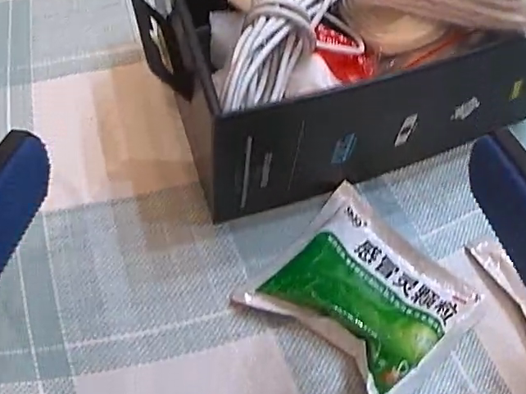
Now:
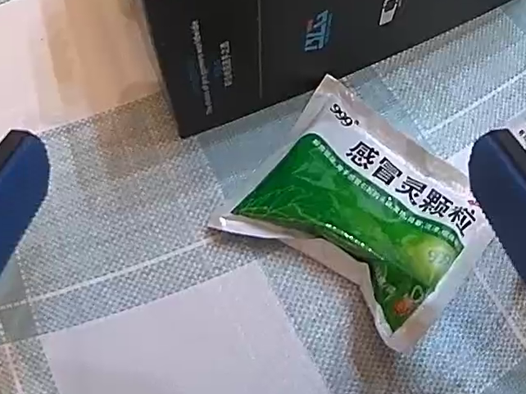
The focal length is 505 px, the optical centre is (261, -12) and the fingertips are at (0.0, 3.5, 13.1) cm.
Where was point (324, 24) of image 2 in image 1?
[350, 143]
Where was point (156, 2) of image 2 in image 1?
[224, 122]
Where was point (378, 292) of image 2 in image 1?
[371, 364]
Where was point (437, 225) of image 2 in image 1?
[425, 314]
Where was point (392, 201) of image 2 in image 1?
[389, 292]
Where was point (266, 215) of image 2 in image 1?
[284, 295]
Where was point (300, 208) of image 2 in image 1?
[314, 291]
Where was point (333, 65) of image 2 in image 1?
[349, 174]
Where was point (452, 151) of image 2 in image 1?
[443, 253]
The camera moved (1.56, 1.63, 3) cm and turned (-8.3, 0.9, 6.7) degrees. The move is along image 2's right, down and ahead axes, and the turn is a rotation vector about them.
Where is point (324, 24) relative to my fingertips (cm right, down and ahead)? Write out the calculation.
Match in image 1: (350, 143)
Lens distortion: too large to triangulate
Depth by eye ~ 16.0 cm
Right of the camera = (x - centre x) * depth / focal length = (324 - 261) * 16.0 / 505 = 2.0 cm
Down from the camera = (y - centre y) * depth / focal length = (24 - (-12)) * 16.0 / 505 = 1.1 cm
From the fingertips = (right, down, depth) - fingertips = (2.0, 1.1, 16.0) - (0.0, 3.5, 13.1) = (2.0, -2.4, 2.9) cm
Between the fingers? no
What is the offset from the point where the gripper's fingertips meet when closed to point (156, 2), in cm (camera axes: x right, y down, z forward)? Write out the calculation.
Match in image 1: (224, 122)
Lens distortion: small
With the camera's turn undone = (224, 122) rotated by (8.3, -0.9, -6.7) degrees = (228, 50)
Disparity in x = 228 - 156 = 72 px
Pixels from centre = 228 - 261 = -33 px
Depth = (focal length * move right - pixels from centre * move ahead) / disparity = (505 * 1.56 - (-33) * 3) / 72 = (787.8 - (-99)) / 72 = 886.8 / 72 = 12.3 cm
Right of the camera = (x - centre x) * depth / focal length = (156 - 261) * 12.3 / 505 = -2.6 cm
Down from the camera = (y - centre y) * depth / focal length = (2 - (-12)) * 12.3 / 505 = 0.3 cm
From the fingertips = (right, down, depth) - fingertips = (-2.6, 0.3, 12.3) - (0.0, 3.5, 13.1) = (-2.6, -3.2, -0.8) cm
Between the fingers? no
